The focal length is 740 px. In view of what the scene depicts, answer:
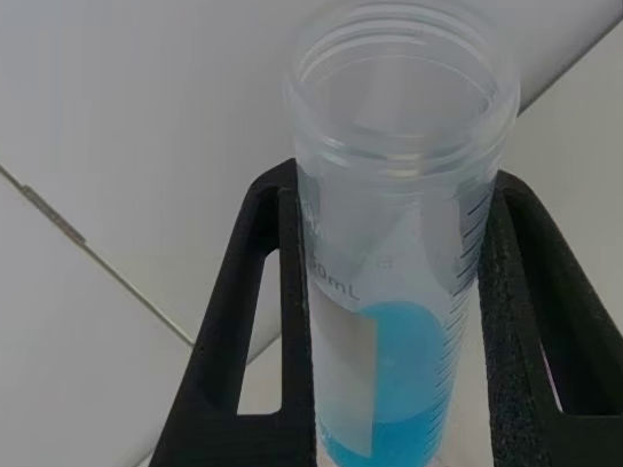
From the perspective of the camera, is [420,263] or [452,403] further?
[452,403]

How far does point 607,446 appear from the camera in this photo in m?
0.074

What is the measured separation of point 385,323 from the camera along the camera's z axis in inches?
4.91

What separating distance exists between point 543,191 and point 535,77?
98 millimetres

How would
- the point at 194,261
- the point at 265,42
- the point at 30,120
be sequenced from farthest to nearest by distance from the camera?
1. the point at 194,261
2. the point at 265,42
3. the point at 30,120

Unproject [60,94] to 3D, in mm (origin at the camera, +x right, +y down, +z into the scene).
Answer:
(-113, -63, 332)

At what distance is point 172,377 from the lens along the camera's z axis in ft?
1.504

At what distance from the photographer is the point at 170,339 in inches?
17.42

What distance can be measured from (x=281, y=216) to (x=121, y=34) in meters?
0.245

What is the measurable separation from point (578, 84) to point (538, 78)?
29 mm

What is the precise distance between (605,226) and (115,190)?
0.294 metres

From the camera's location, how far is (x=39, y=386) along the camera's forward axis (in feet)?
1.323

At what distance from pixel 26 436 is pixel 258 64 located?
24.1cm

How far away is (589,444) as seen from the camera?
75mm

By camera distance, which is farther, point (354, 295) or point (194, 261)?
point (194, 261)

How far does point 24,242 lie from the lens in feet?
1.171

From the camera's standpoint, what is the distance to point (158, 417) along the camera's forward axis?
0.467m

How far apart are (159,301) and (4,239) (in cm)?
10.1

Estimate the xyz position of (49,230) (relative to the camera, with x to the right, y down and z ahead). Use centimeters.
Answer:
(-12.7, -0.2, 36.2)

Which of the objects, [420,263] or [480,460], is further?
[480,460]

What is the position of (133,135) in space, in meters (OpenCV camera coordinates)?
(-0.087, -0.048, 0.363)

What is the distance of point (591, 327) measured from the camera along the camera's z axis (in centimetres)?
9.1

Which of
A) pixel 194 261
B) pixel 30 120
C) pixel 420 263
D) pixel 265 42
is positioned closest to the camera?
pixel 420 263
